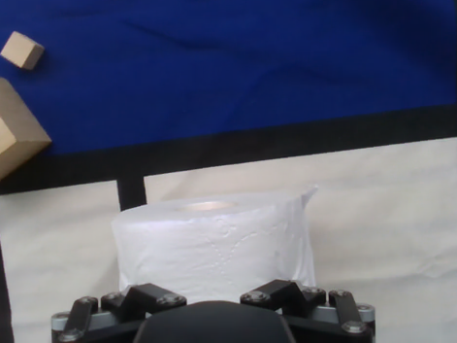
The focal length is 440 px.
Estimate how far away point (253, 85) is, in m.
0.339
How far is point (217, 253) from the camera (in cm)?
21.7
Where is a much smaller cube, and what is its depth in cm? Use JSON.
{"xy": [22, 50], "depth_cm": 32.2}
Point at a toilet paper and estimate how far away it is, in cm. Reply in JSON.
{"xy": [213, 247], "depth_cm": 21.7}
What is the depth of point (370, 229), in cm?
34.1
